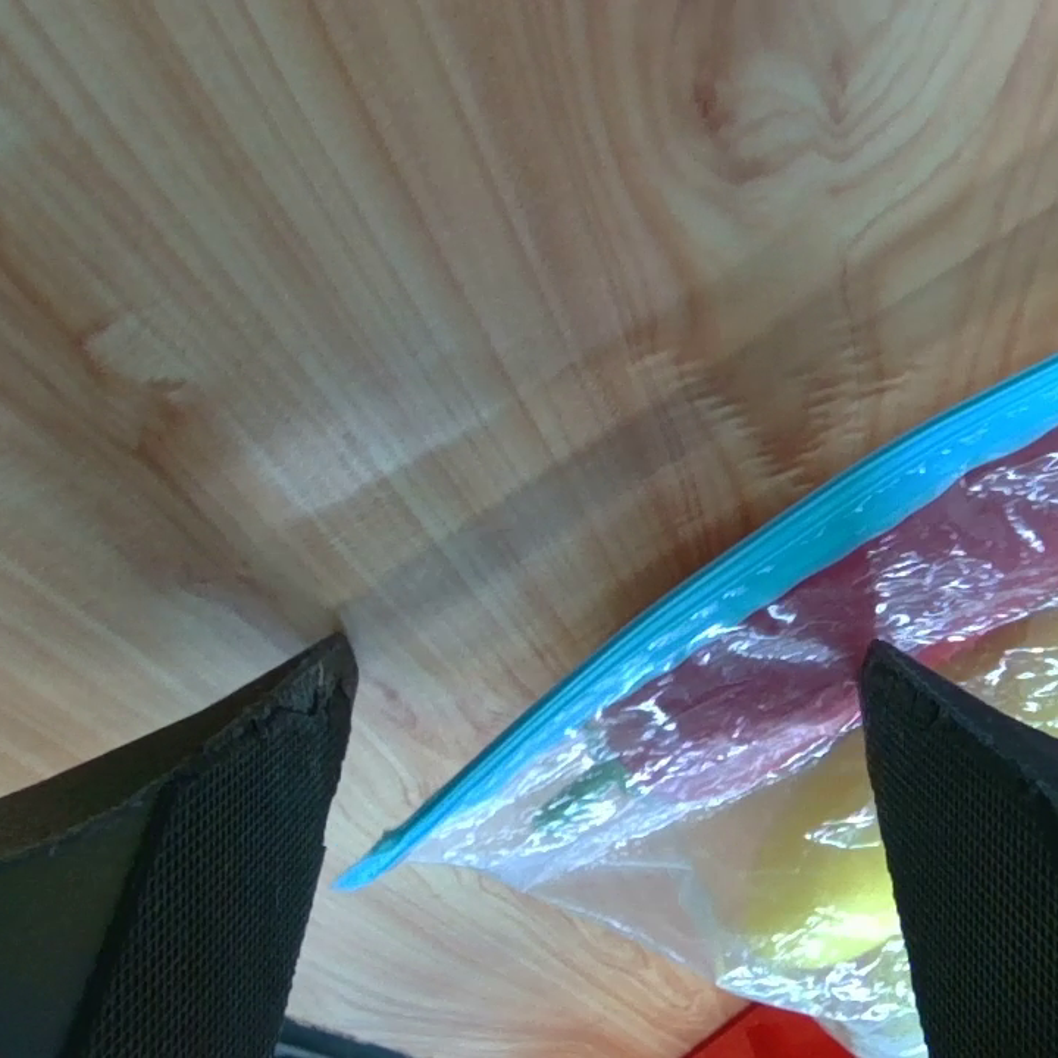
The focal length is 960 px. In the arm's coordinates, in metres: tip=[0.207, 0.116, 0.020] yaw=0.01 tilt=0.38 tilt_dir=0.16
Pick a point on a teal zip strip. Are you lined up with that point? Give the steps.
Teal zip strip: at (782, 563)
Going straight down, the gripper lands at: (568, 581)
Error right in the image ≈ 0.031 m
Error up in the image ≈ 0.008 m
Image right, in the arm's axes = (cos(yaw), sin(yaw)) = (cos(0.01), sin(0.01)) = (1.000, 0.010)
Image up, in the arm's axes = (-sin(yaw), cos(yaw)) = (-0.010, 1.000)
Move = error right · image right + error up · image up = 0.031 · (1.000, 0.010) + 0.008 · (-0.010, 1.000) = (0.031, 0.008) m
New position = tip + move = (0.207, 0.116) + (0.031, 0.008) = (0.238, 0.124) m
Length of the move = √(0.031² + 0.008²) = 0.032 m
Lined up (within 0.02 m)? 0.032 ≥ 0.02, so no
